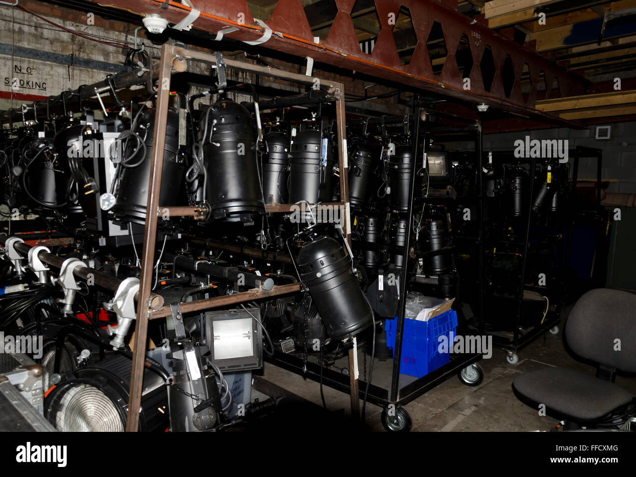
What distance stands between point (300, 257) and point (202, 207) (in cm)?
63

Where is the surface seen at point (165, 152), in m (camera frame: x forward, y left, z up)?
(1.88, 0.69, 0.39)

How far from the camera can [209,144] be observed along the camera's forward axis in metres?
1.93

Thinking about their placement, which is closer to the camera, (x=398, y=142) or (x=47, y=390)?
(x=47, y=390)

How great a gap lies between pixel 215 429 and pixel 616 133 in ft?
25.9

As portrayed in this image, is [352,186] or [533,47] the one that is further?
[533,47]

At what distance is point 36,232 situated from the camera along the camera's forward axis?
353 cm

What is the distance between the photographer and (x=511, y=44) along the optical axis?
4.29 metres

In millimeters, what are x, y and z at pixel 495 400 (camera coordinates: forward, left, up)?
(3594, -1531, -1395)

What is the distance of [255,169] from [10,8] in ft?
12.5

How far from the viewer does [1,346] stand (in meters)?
1.91

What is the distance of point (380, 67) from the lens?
300cm

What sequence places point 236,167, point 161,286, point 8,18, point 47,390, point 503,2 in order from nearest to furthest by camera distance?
1. point 236,167
2. point 47,390
3. point 161,286
4. point 503,2
5. point 8,18

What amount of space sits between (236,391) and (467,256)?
364 cm

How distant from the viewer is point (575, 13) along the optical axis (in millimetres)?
4092

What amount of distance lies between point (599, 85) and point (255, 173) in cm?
720

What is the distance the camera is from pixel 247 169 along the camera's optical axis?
1.96m

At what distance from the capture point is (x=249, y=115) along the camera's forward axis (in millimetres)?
2032

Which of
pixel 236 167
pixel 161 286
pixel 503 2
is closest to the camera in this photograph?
pixel 236 167

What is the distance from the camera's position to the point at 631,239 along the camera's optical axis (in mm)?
6571

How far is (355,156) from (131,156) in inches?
77.2

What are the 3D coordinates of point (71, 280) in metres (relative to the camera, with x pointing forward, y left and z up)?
(2.36, 1.40, -0.24)
